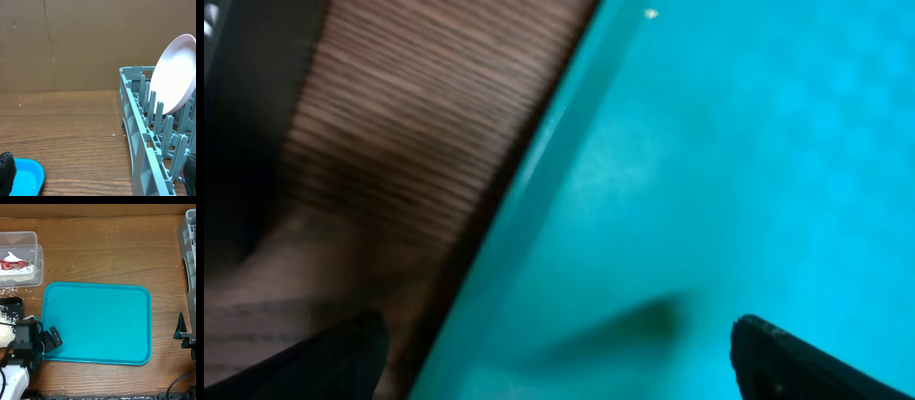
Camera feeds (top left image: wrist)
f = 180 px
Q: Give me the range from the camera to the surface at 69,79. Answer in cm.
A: 63.2cm
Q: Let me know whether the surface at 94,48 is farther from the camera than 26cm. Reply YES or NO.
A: YES
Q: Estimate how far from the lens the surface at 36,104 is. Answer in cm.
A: 56.0cm
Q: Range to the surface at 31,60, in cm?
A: 60.0cm
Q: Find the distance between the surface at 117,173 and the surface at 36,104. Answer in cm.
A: 35.7cm
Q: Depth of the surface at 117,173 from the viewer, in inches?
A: 12.2in
